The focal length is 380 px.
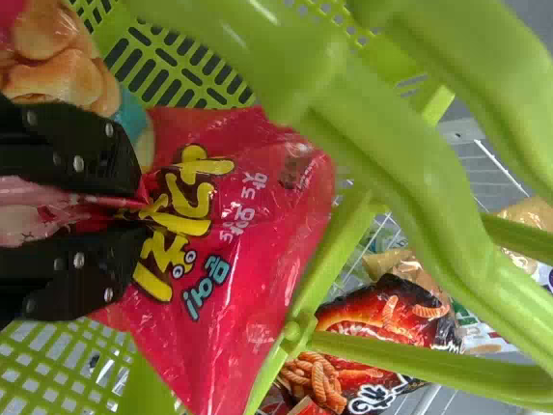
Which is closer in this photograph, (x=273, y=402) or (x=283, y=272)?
(x=283, y=272)

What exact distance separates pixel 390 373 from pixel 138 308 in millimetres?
294

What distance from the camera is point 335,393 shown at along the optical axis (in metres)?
0.377

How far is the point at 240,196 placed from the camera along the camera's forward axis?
0.520 feet

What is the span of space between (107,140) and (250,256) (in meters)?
0.073

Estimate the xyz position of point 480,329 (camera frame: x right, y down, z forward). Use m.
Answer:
(0.220, 0.132, 0.408)

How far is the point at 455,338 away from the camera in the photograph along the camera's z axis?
15.88 inches

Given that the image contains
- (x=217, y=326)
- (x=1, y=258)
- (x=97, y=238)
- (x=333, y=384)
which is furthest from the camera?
(x=333, y=384)

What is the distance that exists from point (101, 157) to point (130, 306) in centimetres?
7.3

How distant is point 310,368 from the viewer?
0.375 m

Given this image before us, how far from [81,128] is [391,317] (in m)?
0.323

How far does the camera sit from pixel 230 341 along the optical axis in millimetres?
164

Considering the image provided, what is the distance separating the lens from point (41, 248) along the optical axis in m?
0.113

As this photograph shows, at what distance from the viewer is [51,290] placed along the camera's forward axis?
11.5 cm

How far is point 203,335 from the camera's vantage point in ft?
0.534

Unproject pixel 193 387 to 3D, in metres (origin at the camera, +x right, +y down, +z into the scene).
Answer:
(-0.035, 0.076, 0.159)

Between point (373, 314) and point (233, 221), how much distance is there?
25.3 cm

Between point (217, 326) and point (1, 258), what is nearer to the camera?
point (1, 258)

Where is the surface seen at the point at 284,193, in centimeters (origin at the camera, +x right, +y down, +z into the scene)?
(0.3, -0.6, 16.0)

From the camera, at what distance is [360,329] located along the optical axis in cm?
36.6

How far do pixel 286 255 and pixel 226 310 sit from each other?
35 mm

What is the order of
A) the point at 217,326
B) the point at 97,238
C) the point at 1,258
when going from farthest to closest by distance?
1. the point at 217,326
2. the point at 97,238
3. the point at 1,258

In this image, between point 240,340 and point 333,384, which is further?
point 333,384
